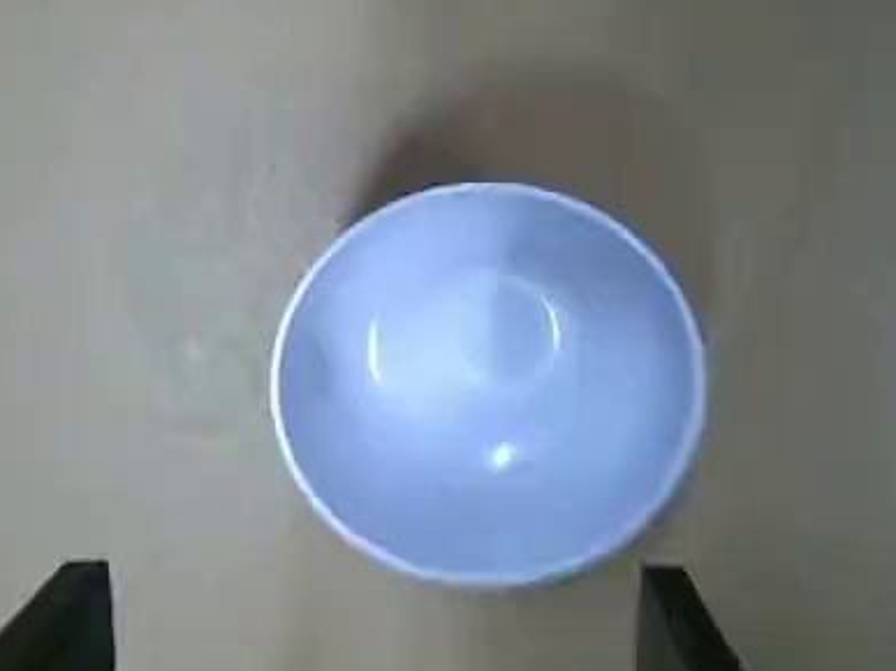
<question>How far must the jaws travel forward to reach the level of the bowl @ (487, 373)?</question>
<answer>6.8 inches forward.</answer>
<question>lateral delta fingertips to the bowl</question>
<answer>Roughly 1.1 inches right.</answer>
